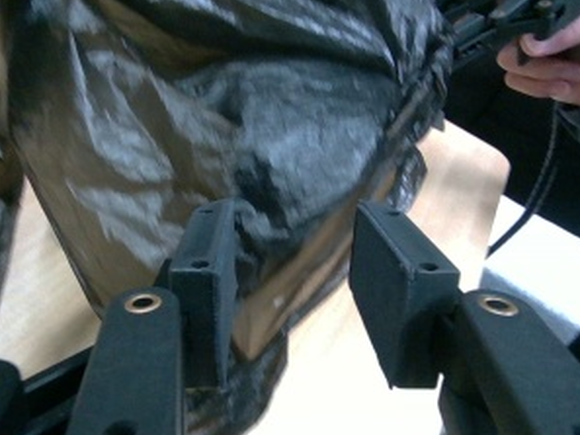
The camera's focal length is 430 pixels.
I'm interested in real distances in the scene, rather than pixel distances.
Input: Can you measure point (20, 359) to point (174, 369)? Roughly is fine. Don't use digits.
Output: one hundred eighty-two millimetres
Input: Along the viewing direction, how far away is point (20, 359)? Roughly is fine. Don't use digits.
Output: one hundred ninety-one millimetres
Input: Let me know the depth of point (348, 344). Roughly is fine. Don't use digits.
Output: two hundred sixty-one millimetres
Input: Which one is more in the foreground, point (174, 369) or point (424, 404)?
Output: point (174, 369)
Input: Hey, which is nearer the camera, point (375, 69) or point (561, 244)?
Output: point (375, 69)
